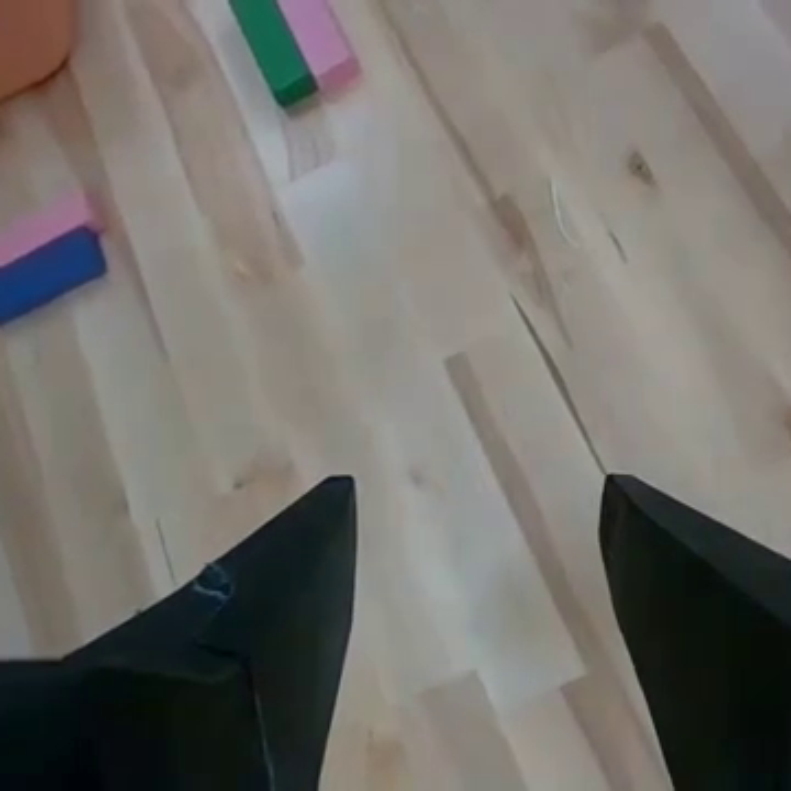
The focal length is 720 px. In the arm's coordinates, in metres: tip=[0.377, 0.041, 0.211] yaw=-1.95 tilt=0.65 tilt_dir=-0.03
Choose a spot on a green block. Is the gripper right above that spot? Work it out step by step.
Green block: pixel (286, 56)
Spot straight below the gripper: (578, 550)
Gap right in the picture ≈ -0.141 m
Gap up in the picture ≈ 0.264 m
Picture right, in the arm's axes = (cos(yaw), sin(yaw)) = (cos(-1.95), sin(-1.95)) = (-0.370, -0.929)
Picture up, in the arm's axes = (-sin(yaw), cos(yaw)) = (0.929, -0.370)
Move = gap right · picture right + gap up · picture up = -0.141 · (-0.370, -0.929) + 0.264 · (0.929, -0.370) = (0.297, 0.033) m
Goal = tip + move = (0.377, 0.041) + (0.297, 0.033) = (0.674, 0.074) m
Distance to move = √(0.297² + 0.033²) = 0.299 m
Lined up (within 0.02 m)? 0.299 ≥ 0.02, so no
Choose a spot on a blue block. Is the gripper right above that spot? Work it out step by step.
Blue block: pixel (31, 282)
Spot straight below the gripper: (578, 550)
Gap right in the picture ≈ -0.287 m
Gap up in the picture ≈ 0.146 m
Picture right, in the arm's axes = (cos(yaw), sin(yaw)) = (cos(-1.95), sin(-1.95)) = (-0.370, -0.929)
Picture up, in the arm's axes = (-sin(yaw), cos(yaw)) = (0.929, -0.370)
Move = gap right · picture right + gap up · picture up = -0.287 · (-0.370, -0.929) + 0.146 · (0.929, -0.370) = (0.242, 0.213) m
Goal = tip + move = (0.377, 0.041) + (0.242, 0.213) = (0.619, 0.254) m
Distance to move = √(0.242² + 0.213²) = 0.322 m
Lined up (within 0.02 m)? 0.322 ≥ 0.02, so no
